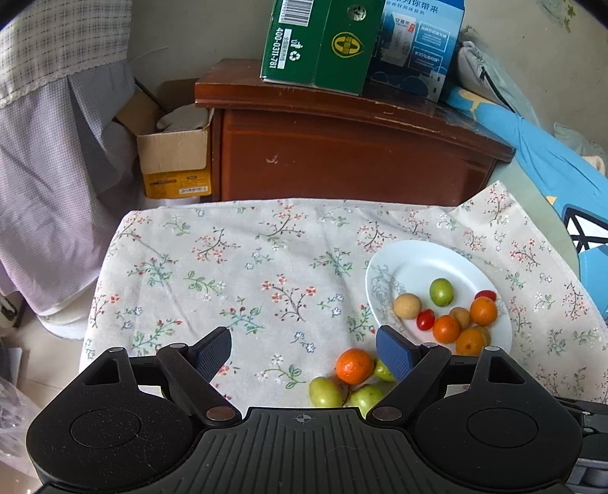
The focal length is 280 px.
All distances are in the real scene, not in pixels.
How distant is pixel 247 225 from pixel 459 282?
0.29m

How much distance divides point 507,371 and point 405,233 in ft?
1.07

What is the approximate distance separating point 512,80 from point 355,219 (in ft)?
1.53

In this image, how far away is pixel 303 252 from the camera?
32.8 centimetres

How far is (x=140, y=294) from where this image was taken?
0.25 meters

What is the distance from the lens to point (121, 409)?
0.175ft

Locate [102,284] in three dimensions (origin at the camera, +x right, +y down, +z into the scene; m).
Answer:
(-0.213, 0.023, 0.244)

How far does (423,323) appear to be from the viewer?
0.867 ft

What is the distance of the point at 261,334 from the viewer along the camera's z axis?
0.816ft

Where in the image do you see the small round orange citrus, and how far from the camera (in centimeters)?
(353, 366), 21.0 centimeters

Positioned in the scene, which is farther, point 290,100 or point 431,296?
point 431,296

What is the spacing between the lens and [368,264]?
0.34 meters

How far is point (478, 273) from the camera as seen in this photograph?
13.51 inches

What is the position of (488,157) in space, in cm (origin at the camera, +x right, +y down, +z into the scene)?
(31.0, -17.7, 38.1)

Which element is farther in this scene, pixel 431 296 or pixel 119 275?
pixel 431 296

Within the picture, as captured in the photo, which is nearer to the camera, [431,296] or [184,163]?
[431,296]

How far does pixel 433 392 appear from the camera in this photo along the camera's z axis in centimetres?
7.2

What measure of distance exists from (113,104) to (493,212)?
657 mm
